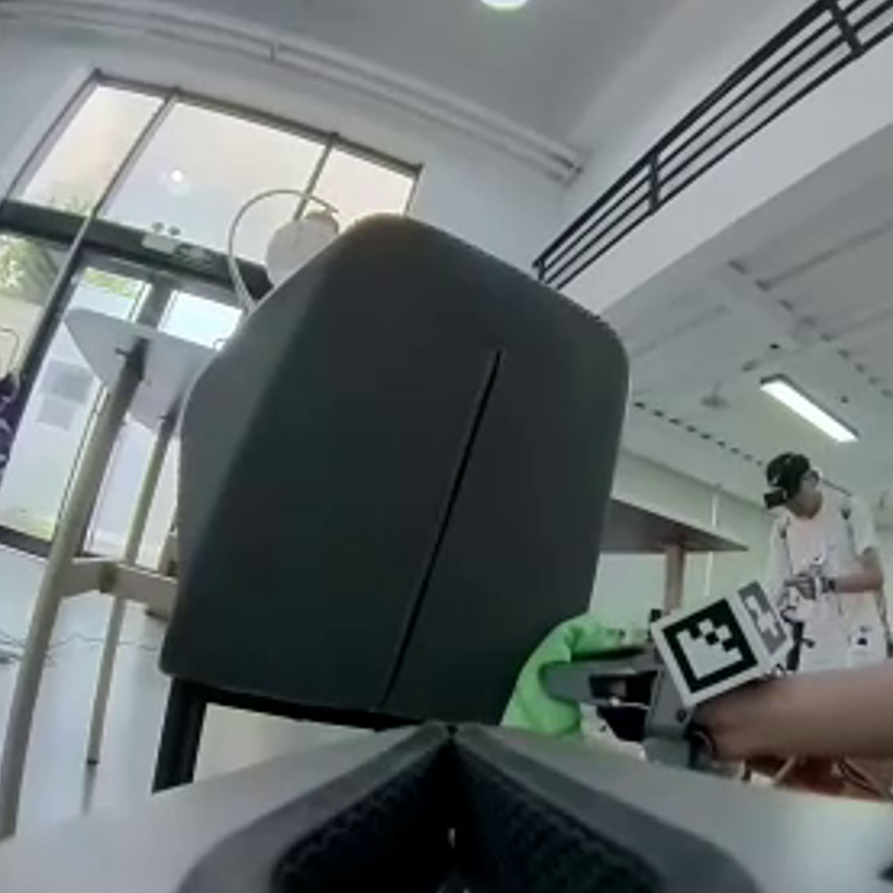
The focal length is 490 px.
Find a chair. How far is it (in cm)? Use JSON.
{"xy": [394, 510], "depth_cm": 39.0}
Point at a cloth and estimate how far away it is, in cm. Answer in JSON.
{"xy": [536, 694], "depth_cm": 41.8}
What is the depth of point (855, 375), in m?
2.891
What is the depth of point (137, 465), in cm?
336.6
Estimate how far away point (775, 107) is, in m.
1.897
